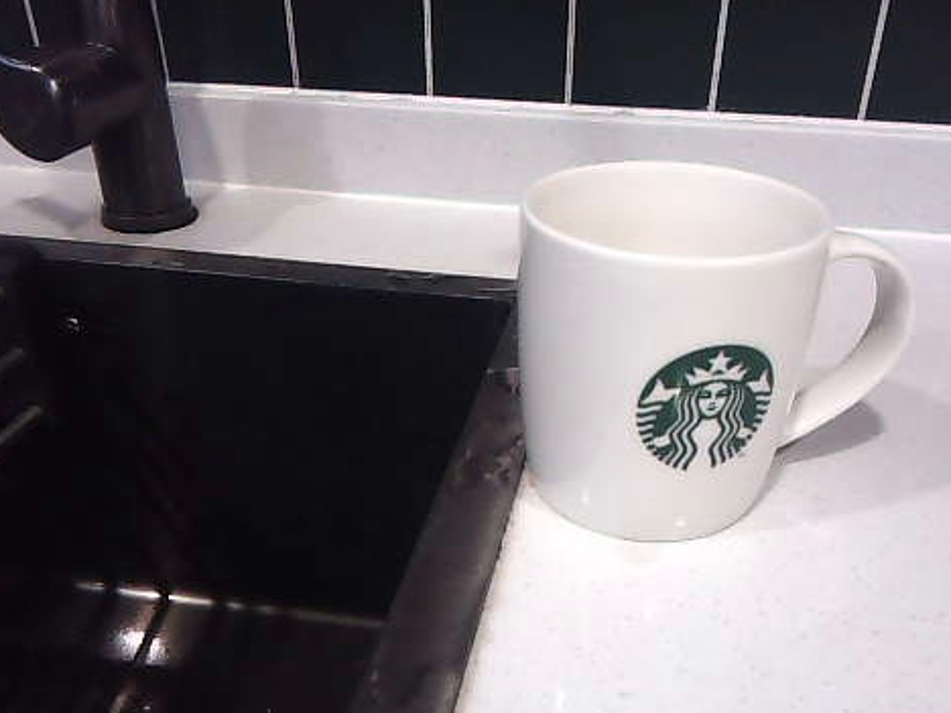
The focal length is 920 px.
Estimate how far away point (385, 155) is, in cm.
52.8
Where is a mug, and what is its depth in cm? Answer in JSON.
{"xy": [671, 277], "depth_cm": 22.7}
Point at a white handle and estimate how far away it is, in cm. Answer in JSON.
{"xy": [874, 354], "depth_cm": 30.0}
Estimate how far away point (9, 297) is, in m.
0.431
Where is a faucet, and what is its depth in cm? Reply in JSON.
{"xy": [94, 94], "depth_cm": 42.7}
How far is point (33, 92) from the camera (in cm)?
40.2
